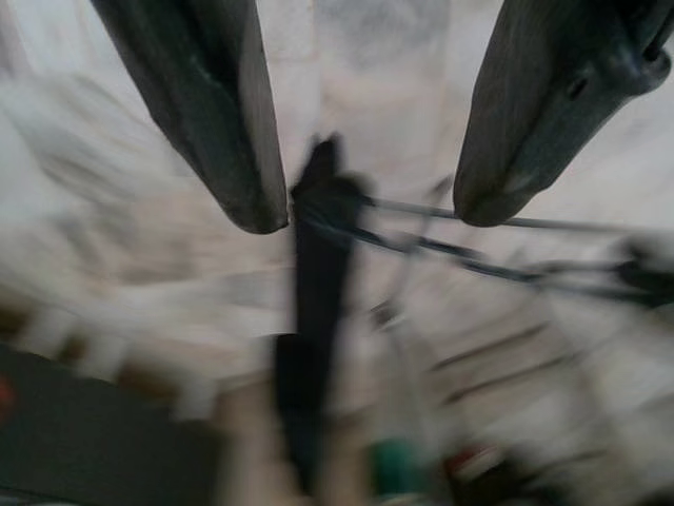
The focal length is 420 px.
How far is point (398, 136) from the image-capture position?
3.009ft

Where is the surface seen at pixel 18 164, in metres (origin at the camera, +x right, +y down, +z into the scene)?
(-0.702, -0.201, 0.905)

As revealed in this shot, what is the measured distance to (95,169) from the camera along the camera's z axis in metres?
0.924

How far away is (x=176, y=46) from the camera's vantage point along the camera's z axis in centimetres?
9.0

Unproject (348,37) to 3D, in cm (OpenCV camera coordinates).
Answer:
(1.6, -40.9, 77.7)

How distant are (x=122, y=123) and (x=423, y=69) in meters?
0.621

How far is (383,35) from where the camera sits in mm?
778

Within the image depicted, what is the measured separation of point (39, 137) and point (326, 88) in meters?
0.609

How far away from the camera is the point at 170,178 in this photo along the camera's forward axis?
95.4 cm

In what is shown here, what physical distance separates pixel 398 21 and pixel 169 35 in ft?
2.596

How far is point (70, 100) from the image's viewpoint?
822 mm

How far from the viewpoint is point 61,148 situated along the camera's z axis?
884 mm

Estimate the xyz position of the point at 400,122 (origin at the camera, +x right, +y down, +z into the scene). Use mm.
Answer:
(130, -287, 894)

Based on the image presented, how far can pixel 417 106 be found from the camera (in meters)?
0.872

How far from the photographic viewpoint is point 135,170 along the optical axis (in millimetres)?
933

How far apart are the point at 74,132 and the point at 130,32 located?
37.41 inches

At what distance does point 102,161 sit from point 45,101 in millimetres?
147

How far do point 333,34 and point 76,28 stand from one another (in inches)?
18.24
